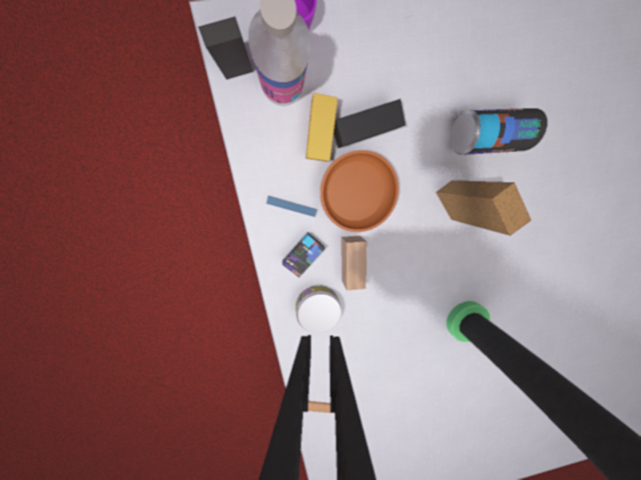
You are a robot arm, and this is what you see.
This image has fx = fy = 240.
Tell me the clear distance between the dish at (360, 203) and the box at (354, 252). 1.4 cm
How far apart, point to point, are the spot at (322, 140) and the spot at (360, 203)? 12.5 cm
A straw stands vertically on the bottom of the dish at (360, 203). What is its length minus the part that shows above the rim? 2.4 cm
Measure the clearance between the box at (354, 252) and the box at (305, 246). 3.3 cm
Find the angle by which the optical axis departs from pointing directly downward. 17 deg
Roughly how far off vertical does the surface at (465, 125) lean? 0 deg
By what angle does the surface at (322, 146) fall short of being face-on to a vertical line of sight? 0 deg
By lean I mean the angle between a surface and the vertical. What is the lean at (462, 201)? 0 deg
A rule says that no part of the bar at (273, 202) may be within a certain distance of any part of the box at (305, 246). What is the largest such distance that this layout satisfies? 2.9 cm
